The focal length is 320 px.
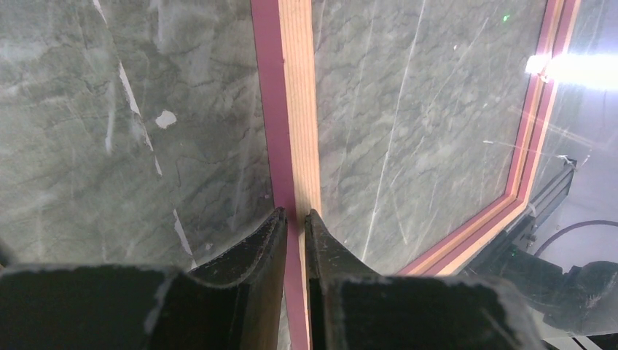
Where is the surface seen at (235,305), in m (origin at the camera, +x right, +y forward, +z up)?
(-0.011, 0.049, -0.020)

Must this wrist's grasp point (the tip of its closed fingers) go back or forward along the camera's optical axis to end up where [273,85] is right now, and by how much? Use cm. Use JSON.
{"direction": "back", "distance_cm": 1.8}

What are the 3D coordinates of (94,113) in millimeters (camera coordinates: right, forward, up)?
(-71, 104, 21)

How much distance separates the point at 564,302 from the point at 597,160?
0.33 m

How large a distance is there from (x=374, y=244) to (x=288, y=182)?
0.378ft

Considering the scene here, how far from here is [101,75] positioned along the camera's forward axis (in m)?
0.10

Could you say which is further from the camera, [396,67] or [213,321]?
[396,67]

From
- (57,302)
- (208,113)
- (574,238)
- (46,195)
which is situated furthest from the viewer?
(574,238)

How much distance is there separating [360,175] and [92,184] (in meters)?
0.14

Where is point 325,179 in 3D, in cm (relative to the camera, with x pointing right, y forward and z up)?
(1.0, 18.0, -0.2)

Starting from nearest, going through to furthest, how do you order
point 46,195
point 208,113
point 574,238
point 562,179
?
1. point 46,195
2. point 208,113
3. point 562,179
4. point 574,238

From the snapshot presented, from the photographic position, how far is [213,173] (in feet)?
0.45

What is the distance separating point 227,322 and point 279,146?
9.7 cm

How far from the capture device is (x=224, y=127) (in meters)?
0.13

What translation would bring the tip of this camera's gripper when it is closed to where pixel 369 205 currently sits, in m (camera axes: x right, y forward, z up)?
(0.047, 0.064, -0.002)

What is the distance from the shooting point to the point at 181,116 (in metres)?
0.12

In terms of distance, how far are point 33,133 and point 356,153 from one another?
148mm

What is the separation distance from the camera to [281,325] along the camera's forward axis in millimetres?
190

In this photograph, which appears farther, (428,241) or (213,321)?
(428,241)

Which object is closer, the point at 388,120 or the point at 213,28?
the point at 213,28

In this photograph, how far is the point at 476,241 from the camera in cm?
31.6

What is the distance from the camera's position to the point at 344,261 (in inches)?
3.33

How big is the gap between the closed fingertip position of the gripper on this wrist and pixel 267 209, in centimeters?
1.9

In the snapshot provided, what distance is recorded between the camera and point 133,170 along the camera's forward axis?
0.12 meters

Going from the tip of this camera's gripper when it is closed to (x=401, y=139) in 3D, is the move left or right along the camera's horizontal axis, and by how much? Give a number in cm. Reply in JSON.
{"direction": "right", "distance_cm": 7.0}

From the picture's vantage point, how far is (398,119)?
0.21 meters

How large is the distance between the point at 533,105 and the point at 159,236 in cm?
39.0
